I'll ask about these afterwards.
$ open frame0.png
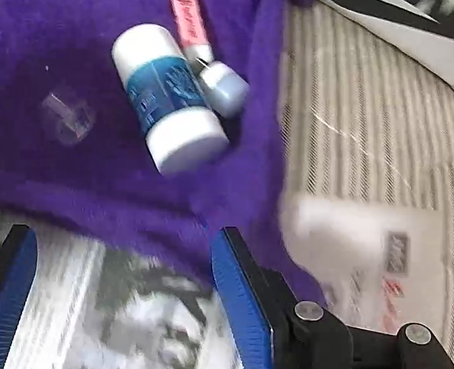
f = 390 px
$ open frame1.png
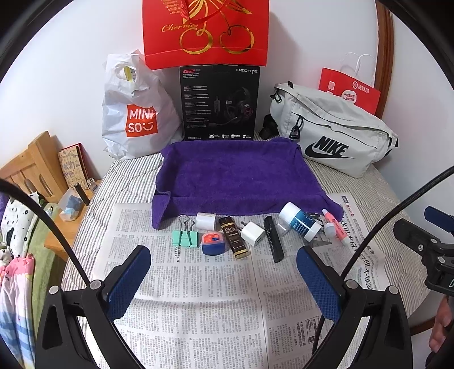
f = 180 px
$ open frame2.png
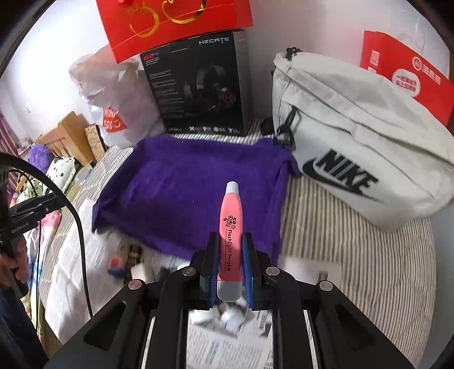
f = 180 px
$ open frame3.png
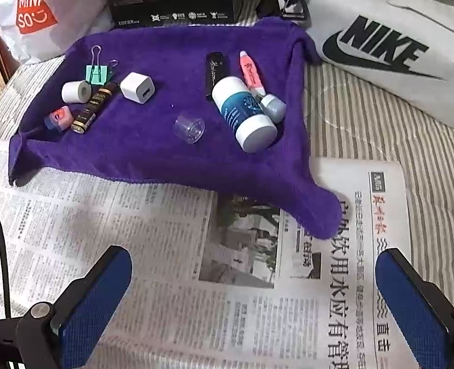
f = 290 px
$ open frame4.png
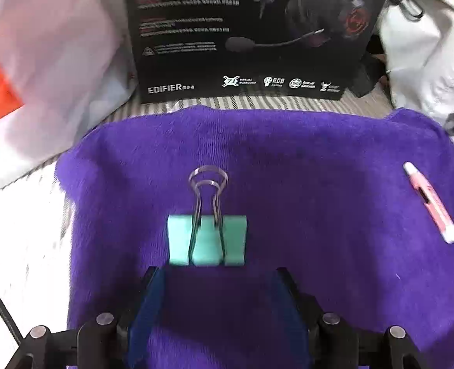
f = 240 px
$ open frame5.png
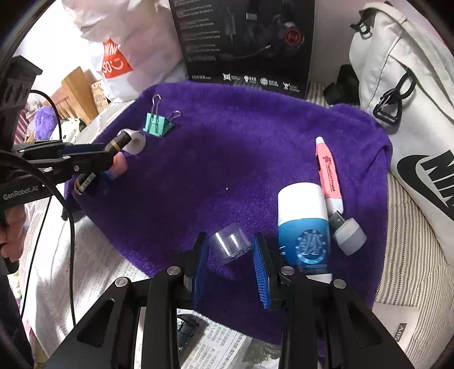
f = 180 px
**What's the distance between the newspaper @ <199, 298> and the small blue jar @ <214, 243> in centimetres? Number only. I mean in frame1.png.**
8.6

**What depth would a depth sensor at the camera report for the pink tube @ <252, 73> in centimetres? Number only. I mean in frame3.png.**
31.0

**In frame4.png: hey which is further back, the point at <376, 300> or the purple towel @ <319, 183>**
purple towel @ <319, 183>

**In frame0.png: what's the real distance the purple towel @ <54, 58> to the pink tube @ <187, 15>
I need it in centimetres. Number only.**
9.1

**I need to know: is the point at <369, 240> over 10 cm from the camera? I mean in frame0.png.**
Yes

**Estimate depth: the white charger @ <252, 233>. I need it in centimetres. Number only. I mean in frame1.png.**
26.5

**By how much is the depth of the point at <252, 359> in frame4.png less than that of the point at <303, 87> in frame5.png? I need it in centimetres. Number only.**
10.3

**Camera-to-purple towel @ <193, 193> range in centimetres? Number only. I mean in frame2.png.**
29.6

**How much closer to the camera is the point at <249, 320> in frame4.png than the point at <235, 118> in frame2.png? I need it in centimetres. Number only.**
23.0

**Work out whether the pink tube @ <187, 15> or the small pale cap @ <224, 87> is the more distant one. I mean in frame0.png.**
pink tube

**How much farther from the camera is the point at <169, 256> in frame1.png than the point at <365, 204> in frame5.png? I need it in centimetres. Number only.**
14.2

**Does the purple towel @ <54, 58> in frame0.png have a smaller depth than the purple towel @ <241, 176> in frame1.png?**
Yes

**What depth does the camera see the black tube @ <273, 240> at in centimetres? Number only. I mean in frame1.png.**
26.4

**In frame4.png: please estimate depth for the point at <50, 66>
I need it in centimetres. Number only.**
9.8

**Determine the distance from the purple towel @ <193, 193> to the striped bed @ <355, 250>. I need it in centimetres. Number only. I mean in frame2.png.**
28.0

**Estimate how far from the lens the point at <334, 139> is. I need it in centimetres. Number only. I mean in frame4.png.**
16.7

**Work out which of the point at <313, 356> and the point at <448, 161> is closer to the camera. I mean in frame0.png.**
point at <313, 356>

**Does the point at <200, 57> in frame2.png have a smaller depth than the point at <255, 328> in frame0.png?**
No

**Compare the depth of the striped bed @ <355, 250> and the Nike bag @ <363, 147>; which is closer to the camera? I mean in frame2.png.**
Nike bag

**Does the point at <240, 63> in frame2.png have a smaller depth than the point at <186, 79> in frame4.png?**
No

